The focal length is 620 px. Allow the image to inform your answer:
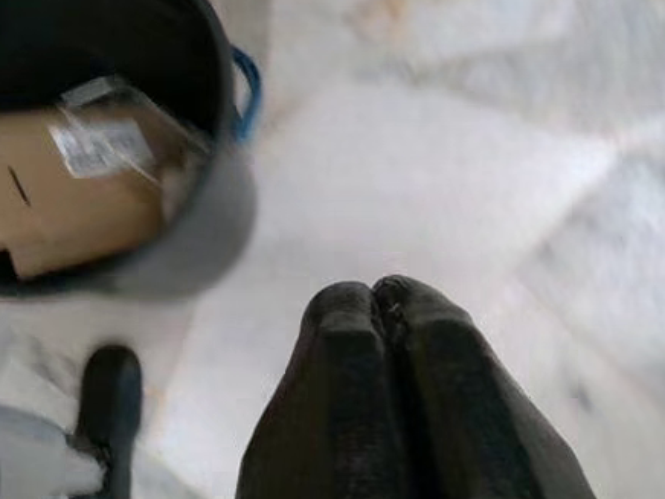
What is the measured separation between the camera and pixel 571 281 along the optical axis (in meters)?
0.693

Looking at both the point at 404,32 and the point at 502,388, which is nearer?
the point at 502,388

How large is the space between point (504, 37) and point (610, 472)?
0.489 meters

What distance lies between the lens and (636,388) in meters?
0.676

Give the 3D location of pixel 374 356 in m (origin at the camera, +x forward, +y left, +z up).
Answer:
(0.069, -0.005, -0.012)

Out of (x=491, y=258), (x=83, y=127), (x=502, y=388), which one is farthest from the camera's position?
(x=491, y=258)

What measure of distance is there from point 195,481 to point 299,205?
1.084ft

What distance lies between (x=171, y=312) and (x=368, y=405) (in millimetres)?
667

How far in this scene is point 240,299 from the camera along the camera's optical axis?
697 millimetres

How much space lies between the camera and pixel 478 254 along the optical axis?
0.700m

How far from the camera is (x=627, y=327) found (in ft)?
2.246

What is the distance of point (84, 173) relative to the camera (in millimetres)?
586

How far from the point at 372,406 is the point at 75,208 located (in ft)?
1.866

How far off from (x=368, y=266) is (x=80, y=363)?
353 millimetres

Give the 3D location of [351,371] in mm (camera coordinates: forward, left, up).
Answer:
(66, -2, -13)

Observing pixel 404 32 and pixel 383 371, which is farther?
pixel 404 32

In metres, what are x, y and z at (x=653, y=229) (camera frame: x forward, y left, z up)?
(0.698, -0.344, 0.021)

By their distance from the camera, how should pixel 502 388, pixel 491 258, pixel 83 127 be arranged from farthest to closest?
pixel 491 258
pixel 83 127
pixel 502 388

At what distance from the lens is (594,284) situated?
2.271ft

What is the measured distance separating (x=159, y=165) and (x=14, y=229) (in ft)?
0.544

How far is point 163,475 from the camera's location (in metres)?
0.674

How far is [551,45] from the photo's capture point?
728mm

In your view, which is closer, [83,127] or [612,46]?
[83,127]
